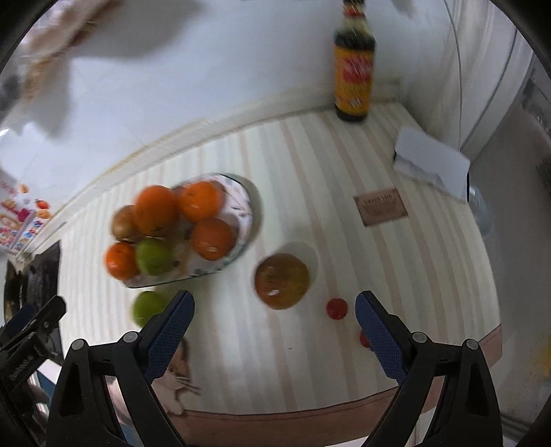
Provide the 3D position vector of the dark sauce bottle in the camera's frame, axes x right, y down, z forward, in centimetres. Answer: (11.5, -23.6, 22.1)
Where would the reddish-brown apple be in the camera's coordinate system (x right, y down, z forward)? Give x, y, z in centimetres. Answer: (0.8, 4.6, 20.8)
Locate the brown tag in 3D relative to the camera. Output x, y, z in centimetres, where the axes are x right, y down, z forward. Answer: (14.9, -3.8, 27.1)
